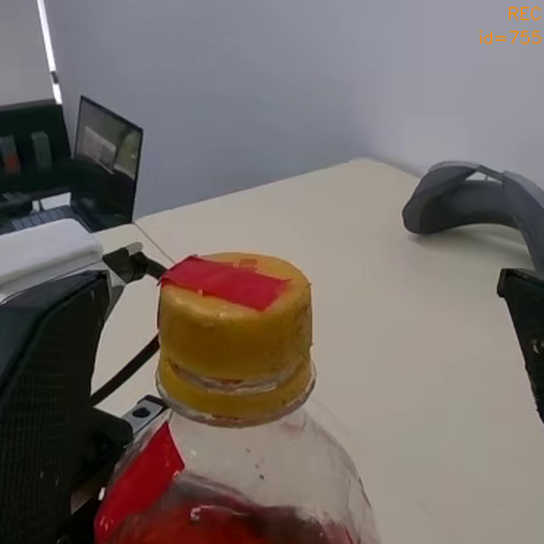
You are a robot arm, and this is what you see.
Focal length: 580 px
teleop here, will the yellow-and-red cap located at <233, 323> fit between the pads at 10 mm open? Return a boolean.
false
